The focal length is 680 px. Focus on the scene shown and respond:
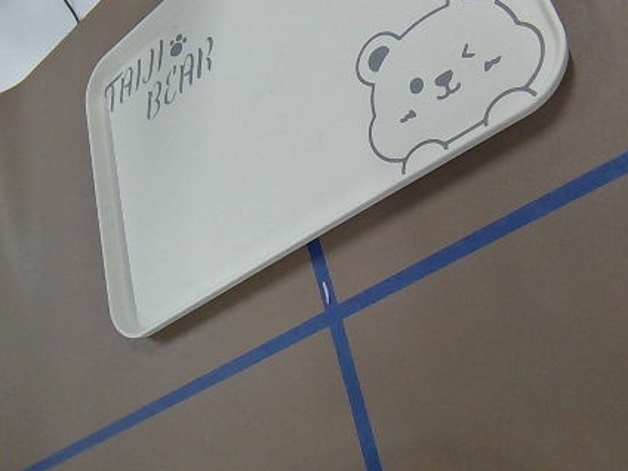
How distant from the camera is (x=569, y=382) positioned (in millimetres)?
322

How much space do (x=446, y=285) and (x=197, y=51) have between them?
303mm

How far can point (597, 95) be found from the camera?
1.134ft

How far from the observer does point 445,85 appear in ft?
1.323

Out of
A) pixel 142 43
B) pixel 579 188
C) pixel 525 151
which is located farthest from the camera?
pixel 142 43

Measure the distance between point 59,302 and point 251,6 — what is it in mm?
301

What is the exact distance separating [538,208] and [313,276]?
15.0 cm

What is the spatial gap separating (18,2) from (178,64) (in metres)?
0.614

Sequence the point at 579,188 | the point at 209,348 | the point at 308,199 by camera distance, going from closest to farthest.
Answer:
the point at 579,188, the point at 308,199, the point at 209,348

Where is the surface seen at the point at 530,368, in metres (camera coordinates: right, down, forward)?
(0.108, 0.066, 0.335)

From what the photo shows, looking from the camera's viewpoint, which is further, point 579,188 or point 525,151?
point 525,151

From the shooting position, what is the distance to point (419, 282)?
1.268ft

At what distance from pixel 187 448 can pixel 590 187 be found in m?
0.314

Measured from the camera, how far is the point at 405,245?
0.398m

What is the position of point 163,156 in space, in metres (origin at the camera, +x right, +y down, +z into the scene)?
(-0.120, -0.063, 0.558)

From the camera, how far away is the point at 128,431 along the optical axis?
51.7 cm

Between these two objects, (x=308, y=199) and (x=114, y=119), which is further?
(x=114, y=119)

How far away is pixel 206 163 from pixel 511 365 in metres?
0.283

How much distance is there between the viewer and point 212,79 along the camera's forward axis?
54.0 cm

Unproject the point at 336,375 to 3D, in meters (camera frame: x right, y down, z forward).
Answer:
(0.014, 0.084, 0.408)

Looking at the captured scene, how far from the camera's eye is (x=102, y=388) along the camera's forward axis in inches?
21.52

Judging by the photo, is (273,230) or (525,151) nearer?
(525,151)

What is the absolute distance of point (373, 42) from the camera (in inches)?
17.57
